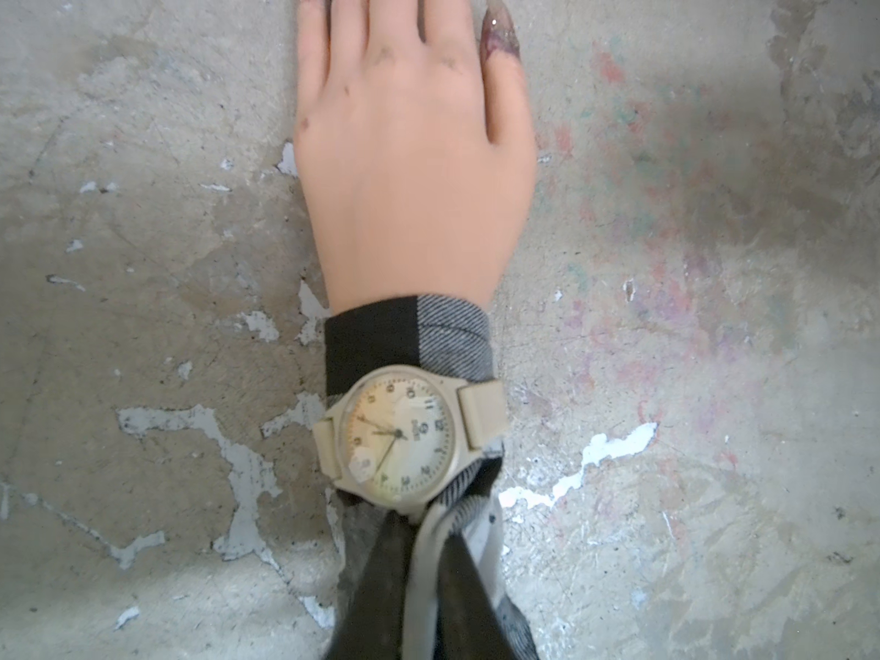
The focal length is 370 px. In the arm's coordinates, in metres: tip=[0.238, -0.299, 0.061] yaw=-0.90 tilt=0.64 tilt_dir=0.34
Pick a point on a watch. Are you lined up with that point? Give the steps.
Watch: pixel (395, 438)
Going straight down, the gripper lands at: (422, 534)
Error right in the image ~ -0.008 m
Error up in the image ~ 0.023 m
Image right, in the arm's axes = (cos(yaw), sin(yaw)) = (cos(-0.90), sin(-0.90)) = (0.622, -0.783)
Image up, in the arm's axes = (-sin(yaw), cos(yaw)) = (0.783, 0.622)
Move = error right * image right + error up * image up = -0.008 * (0.622, -0.783) + 0.023 * (0.783, 0.622) = (0.013, 0.021) m
New position = tip + move = (0.238, -0.299) + (0.013, 0.021) = (0.251, -0.278) m
Distance to move = sqrt(0.013**2 + 0.021**2) = 0.025 m
Lined up (within 0.02 m)? 0.025 >= 0.02, so no
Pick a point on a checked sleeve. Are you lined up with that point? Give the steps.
Checked sleeve: pixel (401, 337)
Going straight down, the gripper lands at: (422, 534)
Error right in the image ~ -0.005 m
Error up in the image ~ 0.046 m
Image right, in the arm's axes = (cos(yaw), sin(yaw)) = (cos(-0.90), sin(-0.90)) = (0.622, -0.783)
Image up, in the arm's axes = (-sin(yaw), cos(yaw)) = (0.783, 0.622)
Move = error right * image right + error up * image up = -0.005 * (0.622, -0.783) + 0.046 * (0.783, 0.622) = (0.033, 0.033) m
New position = tip + move = (0.238, -0.299) + (0.033, 0.033) = (0.271, -0.266) m
Distance to move = sqrt(0.033**2 + 0.033**2) = 0.047 m
Lined up (within 0.02 m)? 0.047 >= 0.02, so no
